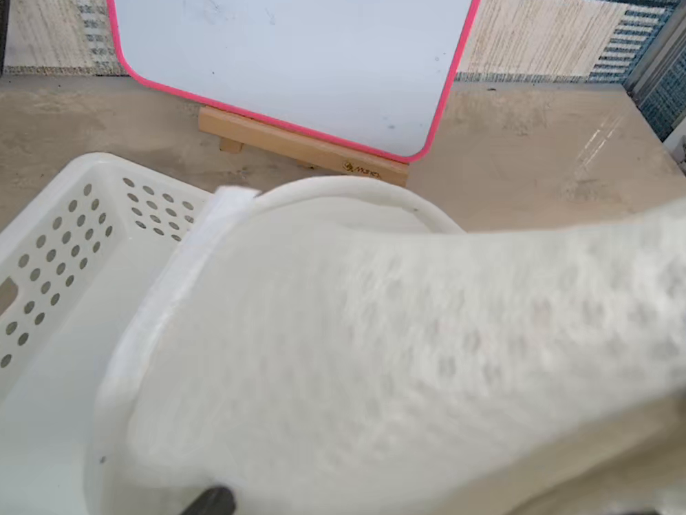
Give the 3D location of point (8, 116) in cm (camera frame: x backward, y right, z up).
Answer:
(-46.1, -28.4, 11.5)

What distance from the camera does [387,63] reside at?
358mm

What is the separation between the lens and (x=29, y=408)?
13.27 inches

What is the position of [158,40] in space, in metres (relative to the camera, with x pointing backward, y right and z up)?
(-0.384, -0.136, 0.156)

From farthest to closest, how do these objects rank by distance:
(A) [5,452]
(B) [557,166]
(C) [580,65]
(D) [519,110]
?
(C) [580,65] → (D) [519,110] → (B) [557,166] → (A) [5,452]

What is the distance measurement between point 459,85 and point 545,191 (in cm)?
17.7

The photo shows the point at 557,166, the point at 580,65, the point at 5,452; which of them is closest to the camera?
the point at 5,452

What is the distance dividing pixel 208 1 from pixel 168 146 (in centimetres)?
14.7

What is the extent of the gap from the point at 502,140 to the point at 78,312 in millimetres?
452

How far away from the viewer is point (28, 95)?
1.565ft

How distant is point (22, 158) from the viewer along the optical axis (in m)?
0.440

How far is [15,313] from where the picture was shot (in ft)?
1.067

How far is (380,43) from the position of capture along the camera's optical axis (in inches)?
13.75

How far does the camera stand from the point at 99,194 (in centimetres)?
35.1

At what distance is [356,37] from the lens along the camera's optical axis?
1.145 ft

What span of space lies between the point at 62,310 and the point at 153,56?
0.624 ft

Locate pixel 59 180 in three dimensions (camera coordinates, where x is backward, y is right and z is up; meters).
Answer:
(-0.335, -0.177, 0.047)

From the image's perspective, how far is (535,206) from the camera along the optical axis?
49.6cm

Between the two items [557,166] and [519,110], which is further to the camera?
[519,110]

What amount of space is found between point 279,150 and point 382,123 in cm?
9.1

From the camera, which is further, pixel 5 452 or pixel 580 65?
pixel 580 65

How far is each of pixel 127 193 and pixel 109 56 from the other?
210 millimetres
